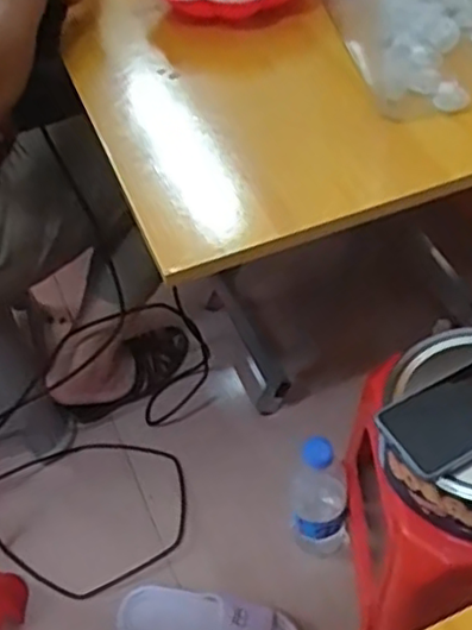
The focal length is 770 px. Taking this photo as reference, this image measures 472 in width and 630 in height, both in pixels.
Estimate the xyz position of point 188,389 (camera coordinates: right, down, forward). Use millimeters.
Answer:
(-68, 108, 1113)

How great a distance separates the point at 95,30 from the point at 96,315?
354mm

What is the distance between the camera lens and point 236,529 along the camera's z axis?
0.97 meters

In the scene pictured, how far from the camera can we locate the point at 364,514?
0.92 m

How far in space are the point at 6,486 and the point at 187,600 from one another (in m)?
0.29

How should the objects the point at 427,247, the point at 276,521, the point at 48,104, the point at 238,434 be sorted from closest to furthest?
the point at 48,104 → the point at 276,521 → the point at 238,434 → the point at 427,247

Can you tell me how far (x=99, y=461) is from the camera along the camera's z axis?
1.04 metres

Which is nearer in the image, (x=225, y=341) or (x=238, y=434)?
(x=238, y=434)

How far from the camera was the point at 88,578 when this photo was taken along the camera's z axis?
0.93 meters

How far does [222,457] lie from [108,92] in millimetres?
500

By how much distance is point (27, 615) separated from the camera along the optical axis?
0.91 metres

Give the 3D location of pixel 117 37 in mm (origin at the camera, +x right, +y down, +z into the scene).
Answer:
(-146, -343, 958)

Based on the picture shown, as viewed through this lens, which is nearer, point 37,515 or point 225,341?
point 37,515

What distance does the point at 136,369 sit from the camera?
1.09 meters

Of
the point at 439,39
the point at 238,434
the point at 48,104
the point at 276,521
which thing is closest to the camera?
the point at 439,39

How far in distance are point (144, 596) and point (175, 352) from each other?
389mm

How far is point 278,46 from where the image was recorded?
833mm

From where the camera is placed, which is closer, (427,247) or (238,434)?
(238,434)

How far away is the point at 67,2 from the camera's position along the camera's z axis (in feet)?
2.95

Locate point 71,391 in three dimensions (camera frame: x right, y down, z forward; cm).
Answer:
(-21.3, 10.0, 100.8)

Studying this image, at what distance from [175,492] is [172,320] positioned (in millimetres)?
259

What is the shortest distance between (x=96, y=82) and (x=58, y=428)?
43.6 centimetres

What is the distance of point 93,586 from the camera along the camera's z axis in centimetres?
93.0
